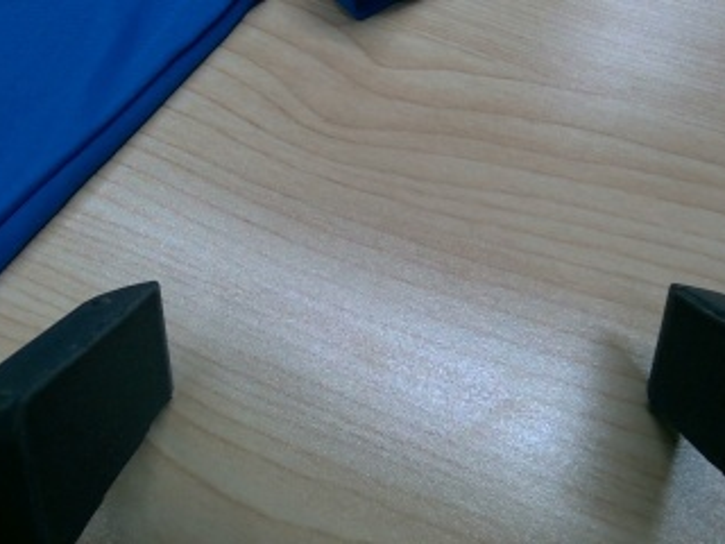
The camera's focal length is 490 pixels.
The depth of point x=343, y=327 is 10.3 cm.
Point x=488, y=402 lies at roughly 9.6 cm from the camera.
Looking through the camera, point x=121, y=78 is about 13.2 cm away.
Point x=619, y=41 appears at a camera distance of 14.0 cm.
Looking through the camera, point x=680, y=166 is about 12.1 cm away.
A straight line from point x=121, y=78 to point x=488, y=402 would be 12.3 cm long.
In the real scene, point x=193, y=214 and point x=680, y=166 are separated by 11.9 cm, point to point.
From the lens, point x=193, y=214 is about 11.5 cm away.
